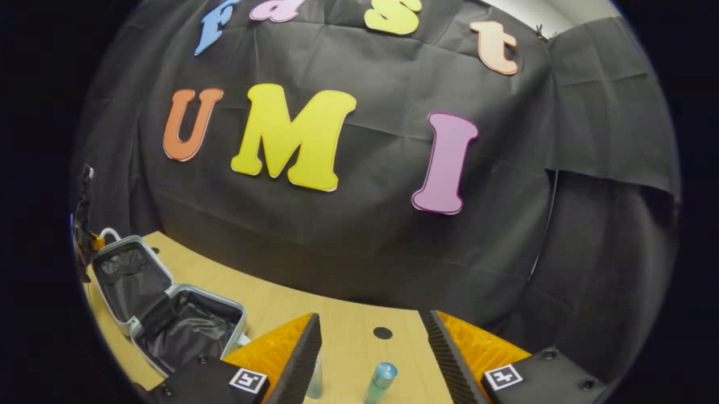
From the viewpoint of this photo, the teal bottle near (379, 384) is 12.7 in away.
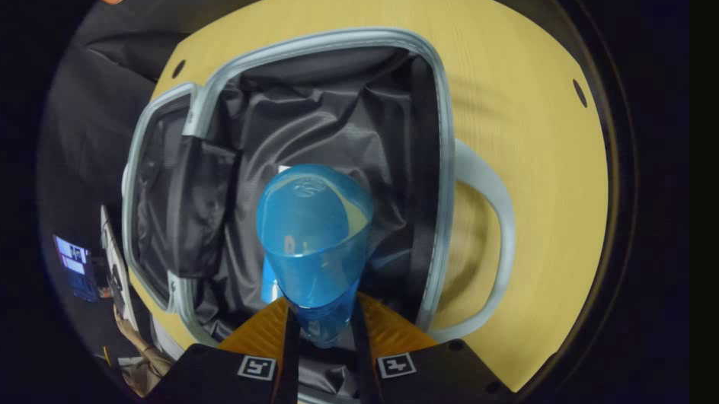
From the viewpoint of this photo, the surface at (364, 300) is 5.2 in away.
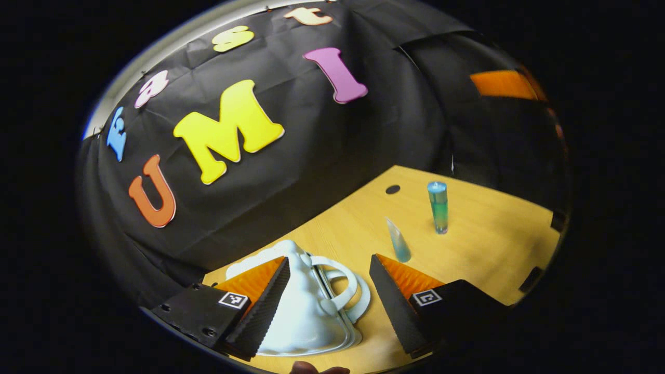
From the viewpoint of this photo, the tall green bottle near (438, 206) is 9.7 in away.
